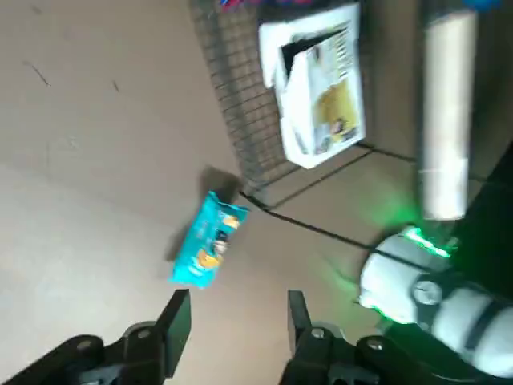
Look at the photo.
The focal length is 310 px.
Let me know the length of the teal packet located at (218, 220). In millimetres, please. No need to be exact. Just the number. 106
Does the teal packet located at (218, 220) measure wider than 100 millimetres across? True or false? false
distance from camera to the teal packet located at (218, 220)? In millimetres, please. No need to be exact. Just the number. 348
